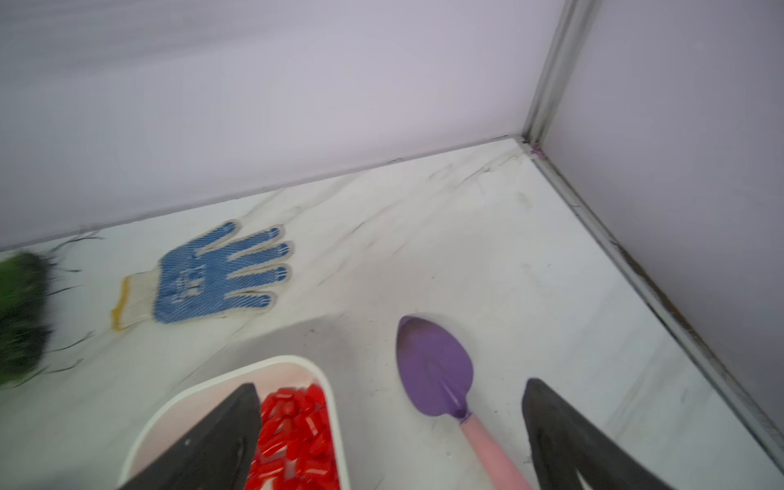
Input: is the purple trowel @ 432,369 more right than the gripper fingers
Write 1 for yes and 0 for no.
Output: 1
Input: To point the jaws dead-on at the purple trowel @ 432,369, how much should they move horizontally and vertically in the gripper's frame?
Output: right 42 mm / down 136 mm
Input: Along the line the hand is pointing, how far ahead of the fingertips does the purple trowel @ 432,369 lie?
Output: 123 mm
